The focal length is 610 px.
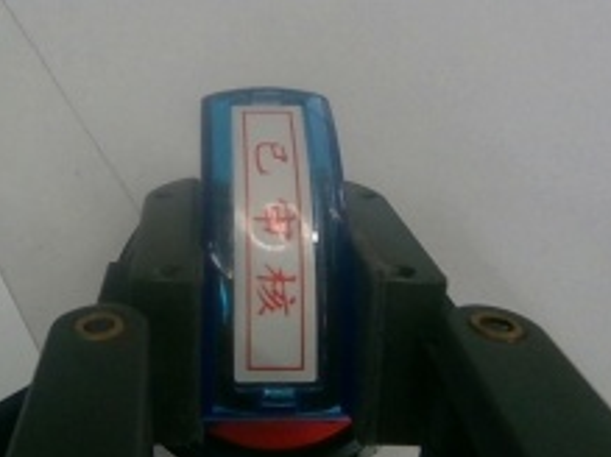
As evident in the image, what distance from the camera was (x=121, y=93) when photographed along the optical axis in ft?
0.518

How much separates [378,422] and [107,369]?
3.7 centimetres

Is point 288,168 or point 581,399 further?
point 288,168

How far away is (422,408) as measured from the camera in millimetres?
81

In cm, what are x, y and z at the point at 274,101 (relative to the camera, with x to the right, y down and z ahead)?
(-0.5, -2.0, 9.4)

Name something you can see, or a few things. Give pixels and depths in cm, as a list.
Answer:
- blue stamp [272,268]: 8.4 cm

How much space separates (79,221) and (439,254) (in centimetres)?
8.9

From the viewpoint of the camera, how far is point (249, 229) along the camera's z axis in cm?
8.5

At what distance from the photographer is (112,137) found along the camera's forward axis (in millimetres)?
153

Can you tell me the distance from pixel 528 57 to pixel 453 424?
13.5cm

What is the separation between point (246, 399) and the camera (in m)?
0.084

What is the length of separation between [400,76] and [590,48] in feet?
0.182

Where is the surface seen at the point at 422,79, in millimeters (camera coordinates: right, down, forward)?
(31, -41, 172)

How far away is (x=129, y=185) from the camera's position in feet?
0.491

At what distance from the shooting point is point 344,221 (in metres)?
0.090

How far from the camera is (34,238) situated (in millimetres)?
142
